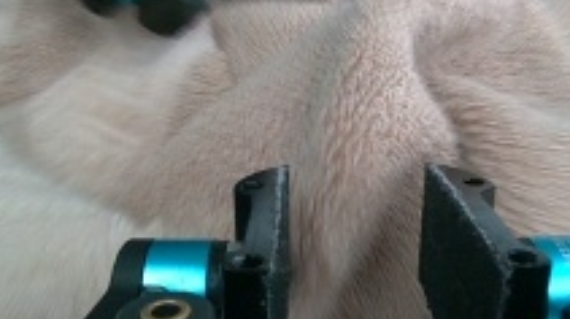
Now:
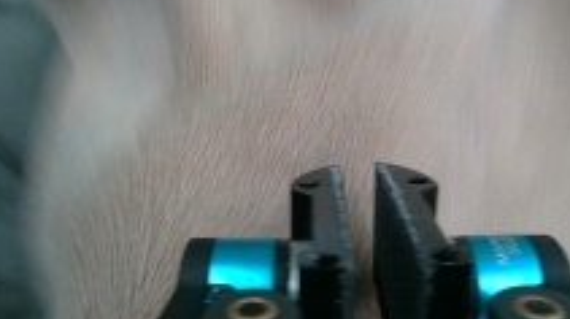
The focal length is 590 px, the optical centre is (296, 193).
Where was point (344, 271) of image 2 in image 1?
on the gripper
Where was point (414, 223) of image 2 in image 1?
on the gripper
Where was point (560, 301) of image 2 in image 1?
on the gripper
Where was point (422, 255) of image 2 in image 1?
on the gripper
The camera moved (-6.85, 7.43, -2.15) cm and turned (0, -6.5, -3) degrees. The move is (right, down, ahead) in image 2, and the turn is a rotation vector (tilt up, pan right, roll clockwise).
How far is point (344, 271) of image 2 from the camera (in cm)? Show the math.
In image 1: it moves with the camera, so can't triangulate
Depth by eye ≈ 8.0 cm
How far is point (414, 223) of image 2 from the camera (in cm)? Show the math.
In image 1: it moves with the camera, so can't triangulate
Depth by eye ≈ 8.7 cm
